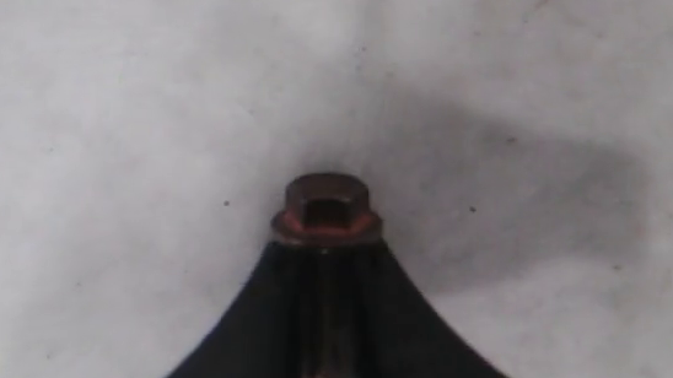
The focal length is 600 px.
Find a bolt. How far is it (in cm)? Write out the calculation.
Pixel: (326, 214)
Edges: (283, 210), (371, 210)
Apparent size = 371 - 283 = 88 px
Physical size: about 1.7 cm
Depth = focal length * physical size / apparent size = 600 * 1.7 / 88 = 11.6 cm
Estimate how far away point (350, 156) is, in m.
0.119
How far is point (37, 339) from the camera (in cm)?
12.4
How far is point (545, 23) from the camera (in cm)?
11.5
